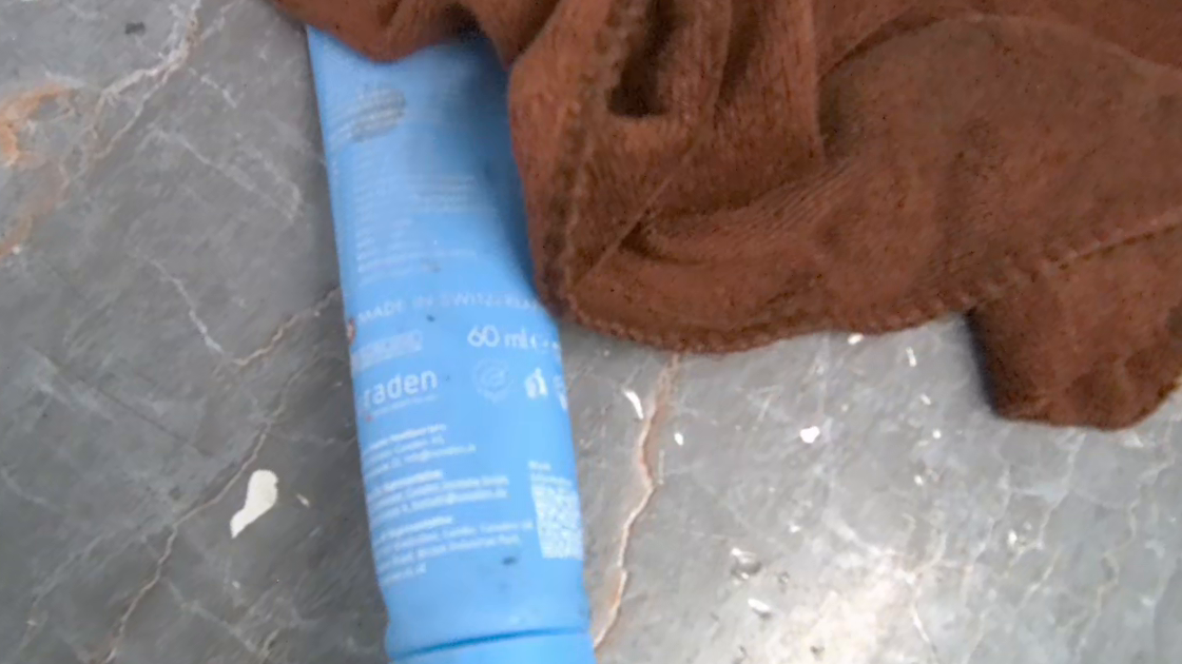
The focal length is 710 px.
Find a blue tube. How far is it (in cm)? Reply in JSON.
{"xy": [463, 425], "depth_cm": 9.7}
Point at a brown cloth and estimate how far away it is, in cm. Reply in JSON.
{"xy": [899, 82], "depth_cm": 14.1}
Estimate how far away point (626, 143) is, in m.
0.110
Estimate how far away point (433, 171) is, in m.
0.116
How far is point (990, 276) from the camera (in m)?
0.139
